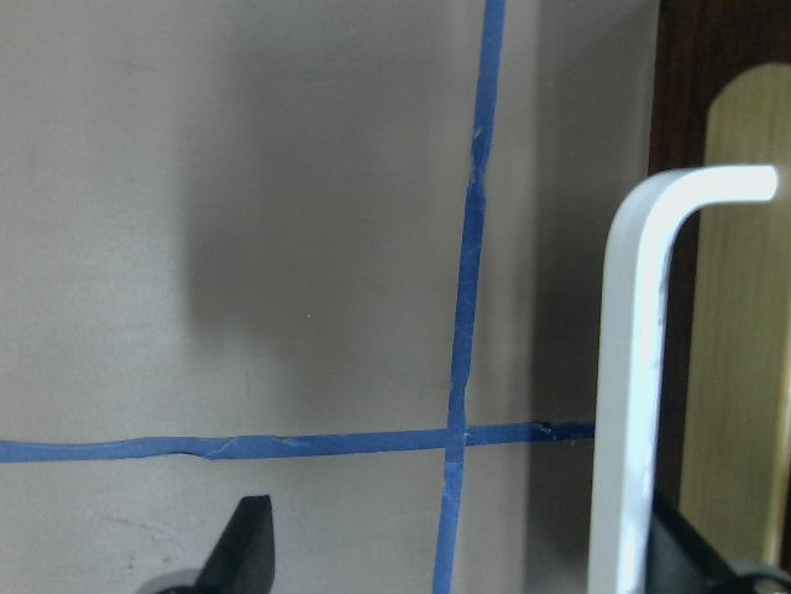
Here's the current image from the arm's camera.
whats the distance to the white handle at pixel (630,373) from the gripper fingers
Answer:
6.2 cm away.
